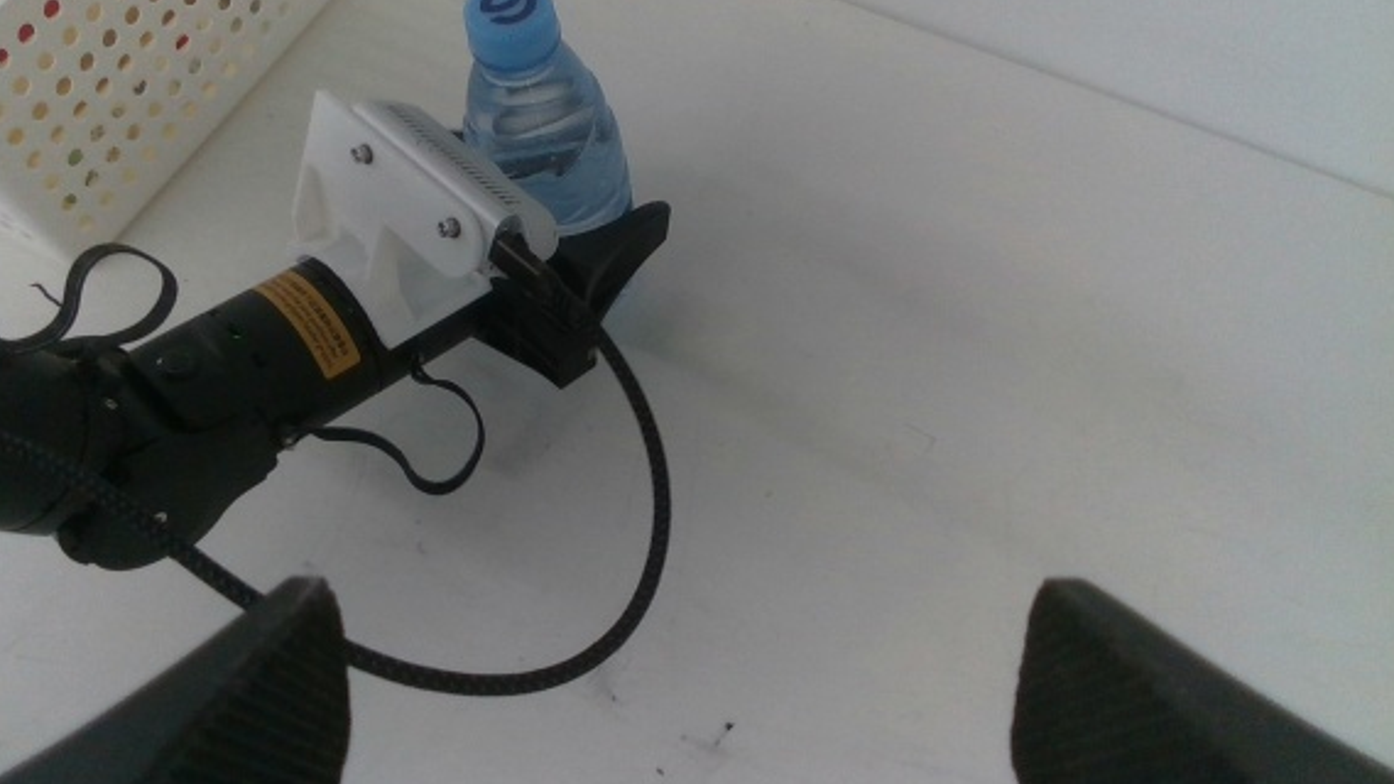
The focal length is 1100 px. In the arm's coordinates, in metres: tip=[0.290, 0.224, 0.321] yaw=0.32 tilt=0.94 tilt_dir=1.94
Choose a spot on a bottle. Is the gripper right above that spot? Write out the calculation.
Bottle: pixel (547, 126)
Where the gripper would land: below the image
Error right in the image ≈ -0.045 m
Error up in the image ≈ 0.264 m
Image right, in the arm's axes = (cos(yaw), sin(yaw)) = (cos(0.32), sin(0.32)) = (0.949, 0.315)
Image up, in the arm's axes = (-sin(yaw), cos(yaw)) = (-0.315, 0.949)
Move = error right × image right + error up × image up = -0.045 × (0.949, 0.315) + 0.264 × (-0.315, 0.949) = (-0.126, 0.236) m
Target = tip + move = (0.290, 0.224) + (-0.126, 0.236) = (0.164, 0.460) m
Distance to move = √((-0.126)² + 0.236²) = 0.268 m
Lined up (within 0.02 m)? 0.268 ≥ 0.02, so no
